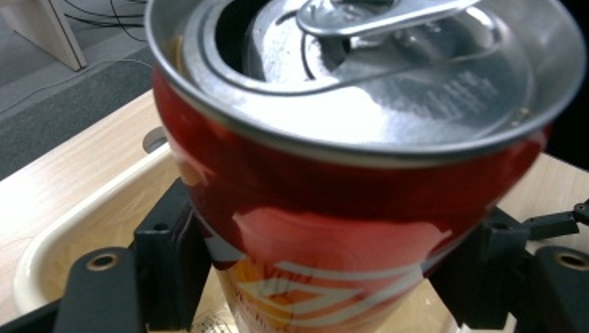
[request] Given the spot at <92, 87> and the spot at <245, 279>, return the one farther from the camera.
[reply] spot at <92, 87>
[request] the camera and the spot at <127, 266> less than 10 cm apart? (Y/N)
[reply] Y.
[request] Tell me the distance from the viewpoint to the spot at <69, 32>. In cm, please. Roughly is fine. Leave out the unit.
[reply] 141
